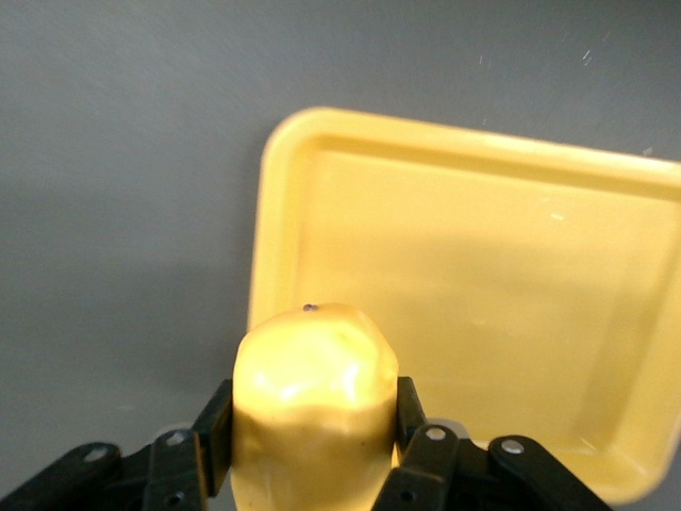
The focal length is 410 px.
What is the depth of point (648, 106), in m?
0.28
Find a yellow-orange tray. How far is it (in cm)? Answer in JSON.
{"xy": [490, 277], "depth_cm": 29.7}
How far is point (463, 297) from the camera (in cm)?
29.9
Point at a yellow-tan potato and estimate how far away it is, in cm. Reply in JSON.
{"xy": [314, 373], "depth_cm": 12.0}
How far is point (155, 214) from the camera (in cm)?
27.5
